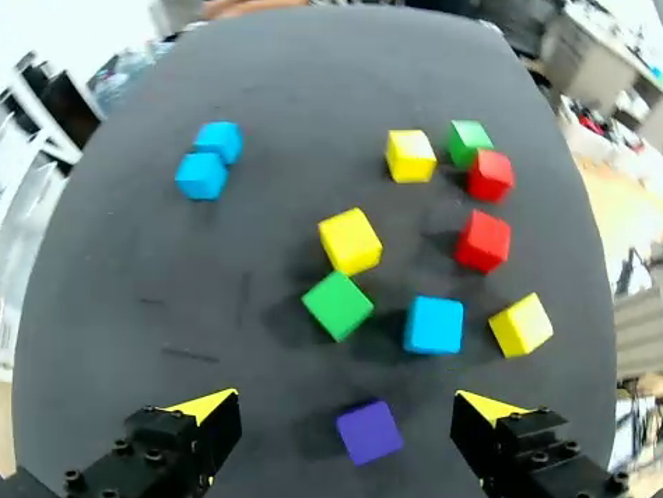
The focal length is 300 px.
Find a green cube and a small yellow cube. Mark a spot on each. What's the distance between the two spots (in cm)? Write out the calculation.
Green cube: pixel (336, 301), depth: about 17.2 cm
Small yellow cube: pixel (410, 155), depth: about 20.6 cm
Offset in the image plane: about 12.2 cm
Depth offset = 20.6 - 17.2 = 3.4 cm
Total distance = sqrt(offset in the image plane^2 + depth offset^2) = sqrt(12.2^2 + 3.4^2) = 12.7 cm
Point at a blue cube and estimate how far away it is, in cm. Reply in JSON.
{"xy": [435, 316], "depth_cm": 16.7}
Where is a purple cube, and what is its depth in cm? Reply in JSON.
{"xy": [367, 428], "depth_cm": 14.9}
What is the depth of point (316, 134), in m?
0.26
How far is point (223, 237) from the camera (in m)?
0.22
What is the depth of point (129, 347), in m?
0.19
